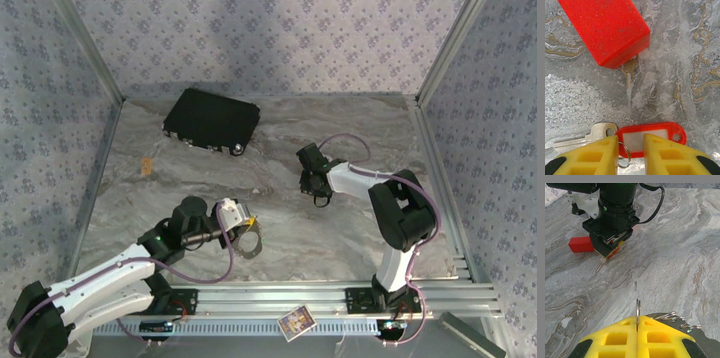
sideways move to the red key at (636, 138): 4 mm right
